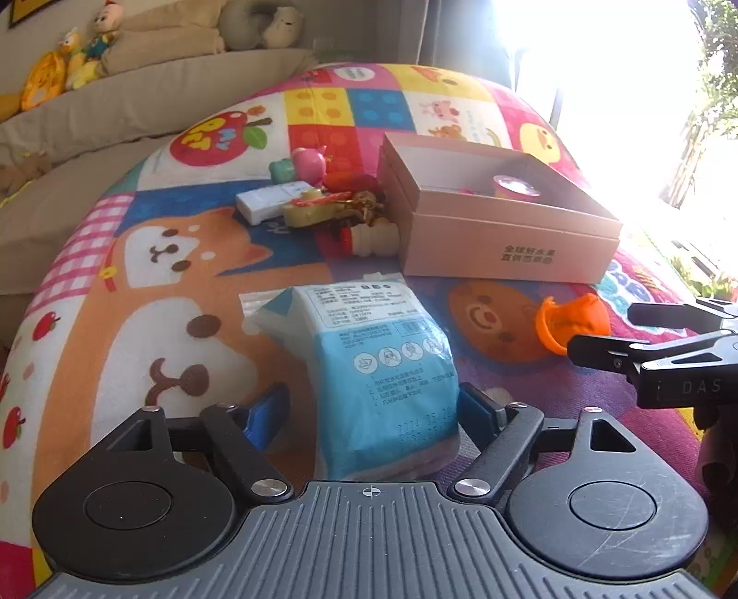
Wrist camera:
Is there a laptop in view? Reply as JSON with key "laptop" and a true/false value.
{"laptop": false}

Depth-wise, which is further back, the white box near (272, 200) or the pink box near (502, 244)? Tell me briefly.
The white box, by depth.

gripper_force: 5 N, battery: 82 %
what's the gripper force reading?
The gripper force is 5 N.

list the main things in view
blue and white package, pink box, small toys, orange plastic item, sofa, plush toys, gripper

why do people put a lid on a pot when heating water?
The lid traps heat and steam, so the water boils faster.

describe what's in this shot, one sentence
A gripper is around a blue and white plastic package on a colorful cartoon-print cloth, with an open pink box and some small toys behind it.

